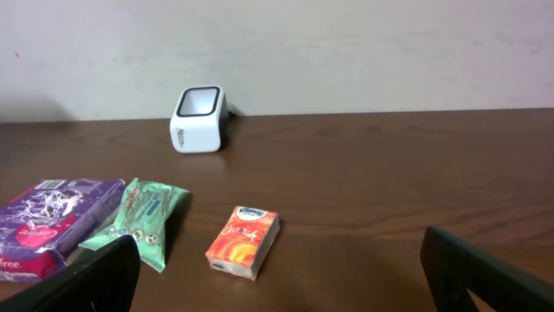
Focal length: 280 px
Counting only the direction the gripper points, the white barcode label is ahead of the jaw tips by 9.2 inches.
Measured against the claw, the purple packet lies left.
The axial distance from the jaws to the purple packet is 6.7 inches.
